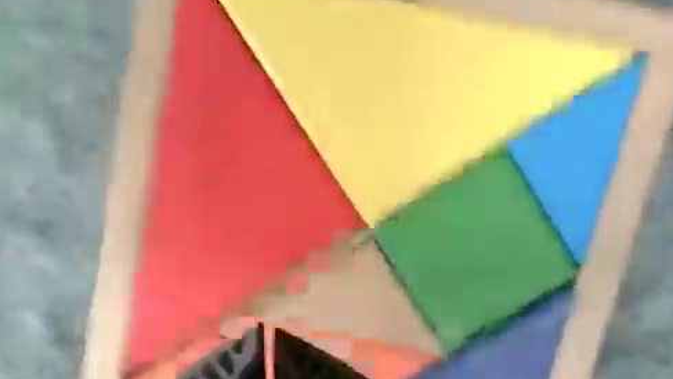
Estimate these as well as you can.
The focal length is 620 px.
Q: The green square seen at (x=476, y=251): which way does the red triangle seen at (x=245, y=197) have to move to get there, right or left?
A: right
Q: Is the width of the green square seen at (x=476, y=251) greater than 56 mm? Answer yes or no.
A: no
